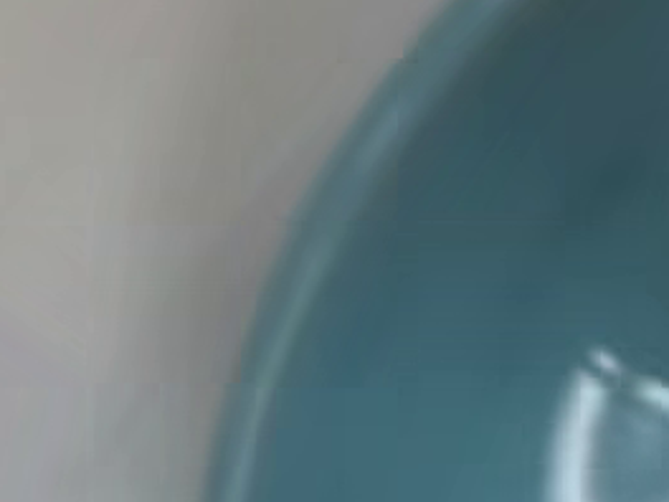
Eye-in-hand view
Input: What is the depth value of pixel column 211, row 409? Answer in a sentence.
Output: The z-distance from the camera to pixel column 211, row 409 is 17.3 centimetres.
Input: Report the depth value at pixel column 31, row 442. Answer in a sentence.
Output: In camera coordinates, pixel column 31, row 442 has a depth of 17.4 centimetres.
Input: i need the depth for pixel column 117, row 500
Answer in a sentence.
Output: The camera is separated from pixel column 117, row 500 by 17.7 centimetres.
